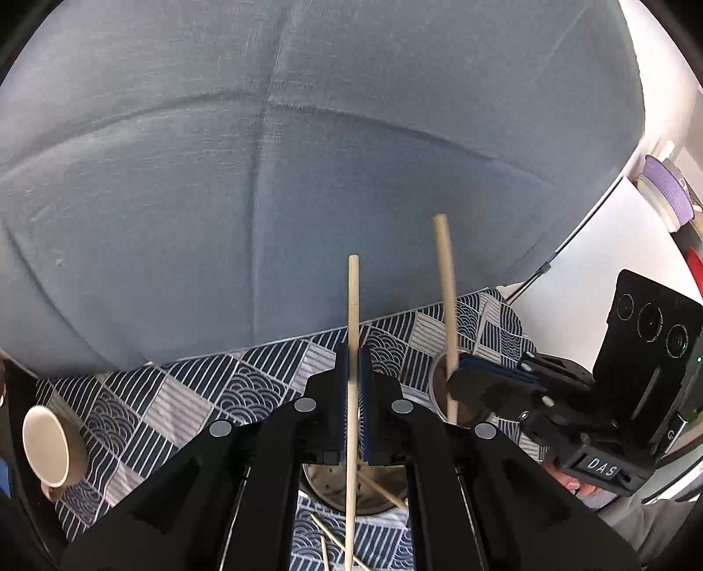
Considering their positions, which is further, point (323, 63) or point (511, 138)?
point (511, 138)

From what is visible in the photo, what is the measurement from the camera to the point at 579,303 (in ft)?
1.97

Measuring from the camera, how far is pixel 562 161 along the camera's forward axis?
0.25 metres

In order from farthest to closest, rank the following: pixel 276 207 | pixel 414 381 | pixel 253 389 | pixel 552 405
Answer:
1. pixel 414 381
2. pixel 253 389
3. pixel 276 207
4. pixel 552 405

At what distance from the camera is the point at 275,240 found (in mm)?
208

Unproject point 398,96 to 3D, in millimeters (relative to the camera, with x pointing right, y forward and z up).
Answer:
(28, 133, 116)

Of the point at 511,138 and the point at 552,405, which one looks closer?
the point at 552,405

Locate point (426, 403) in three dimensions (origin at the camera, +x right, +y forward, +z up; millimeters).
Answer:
(119, 387, -185)

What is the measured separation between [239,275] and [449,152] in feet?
0.68

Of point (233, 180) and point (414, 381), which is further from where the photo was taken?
point (414, 381)

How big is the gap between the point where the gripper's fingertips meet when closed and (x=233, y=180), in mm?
124

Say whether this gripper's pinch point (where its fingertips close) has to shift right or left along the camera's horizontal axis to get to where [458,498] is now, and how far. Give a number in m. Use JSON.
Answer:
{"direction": "right", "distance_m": 0.024}

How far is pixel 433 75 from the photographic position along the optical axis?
124 mm

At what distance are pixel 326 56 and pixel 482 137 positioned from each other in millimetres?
149

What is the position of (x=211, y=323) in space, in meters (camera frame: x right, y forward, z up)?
(-0.158, 0.276, -0.042)

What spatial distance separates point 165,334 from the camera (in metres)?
0.26

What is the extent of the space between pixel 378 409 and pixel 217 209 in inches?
6.08

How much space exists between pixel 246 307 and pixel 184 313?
0.07m

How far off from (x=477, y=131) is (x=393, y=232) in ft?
0.42

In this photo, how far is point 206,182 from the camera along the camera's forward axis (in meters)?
0.14

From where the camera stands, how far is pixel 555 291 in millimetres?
672

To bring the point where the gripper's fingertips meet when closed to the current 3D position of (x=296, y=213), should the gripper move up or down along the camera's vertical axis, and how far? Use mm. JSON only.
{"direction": "up", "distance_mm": 89}

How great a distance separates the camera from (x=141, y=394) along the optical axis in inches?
10.02

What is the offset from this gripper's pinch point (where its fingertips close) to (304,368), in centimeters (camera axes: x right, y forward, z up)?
(-6.5, 23.3, -7.9)

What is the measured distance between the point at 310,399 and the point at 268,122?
13.5cm

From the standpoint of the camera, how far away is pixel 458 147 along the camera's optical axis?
0.19 metres

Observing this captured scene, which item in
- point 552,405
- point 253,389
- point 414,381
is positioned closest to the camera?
point 552,405
